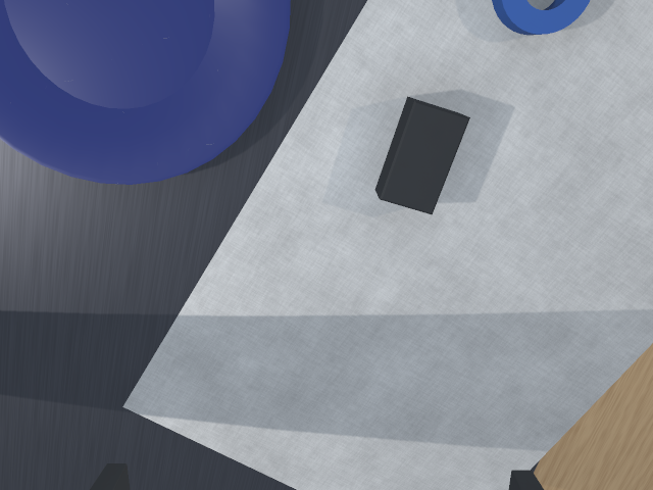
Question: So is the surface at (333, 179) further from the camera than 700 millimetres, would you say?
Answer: no

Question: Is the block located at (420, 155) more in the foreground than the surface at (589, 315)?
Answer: yes

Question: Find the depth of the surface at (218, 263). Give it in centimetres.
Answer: Estimated at 42.3 centimetres.

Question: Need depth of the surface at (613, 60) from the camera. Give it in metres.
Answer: I'd say 0.378 metres.

